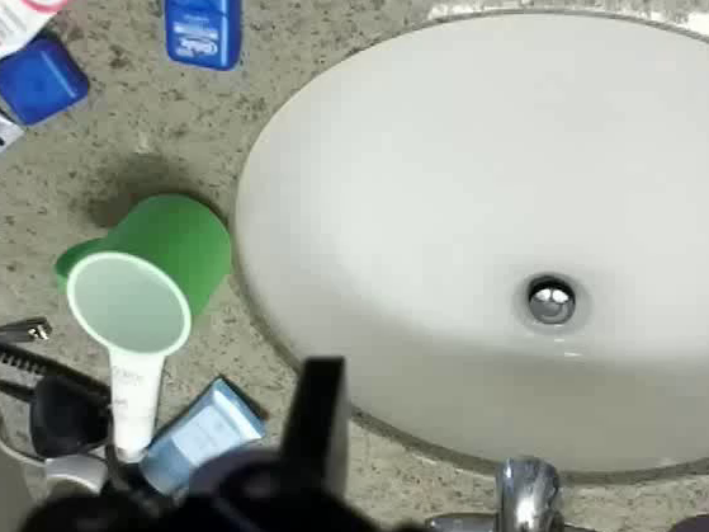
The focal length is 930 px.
### Are the camera and pixel (154,1) less than 25 cm apart?
No.

### What depth does the camera see the chrome faucet at (528,519) at in centimetres? Answer in a sentence.
As far as I can tell, the chrome faucet at (528,519) is 59.1 cm from the camera.

### how far between pixel (154,1) and the chrome faucet at (528,519)
Use centimetres. Answer in a sentence.
The segment joining pixel (154,1) and the chrome faucet at (528,519) has a length of 39.1 cm.

### Say the depth of pixel (283,62). Use centimetres. Answer in a sentence.
The range from the camera to pixel (283,62) is 54.7 cm.

### Which is nearest the camera out of pixel (548,154) and pixel (477,472)? Answer in a sentence.
Of pixel (548,154) and pixel (477,472), the lower depth value goes to pixel (548,154).

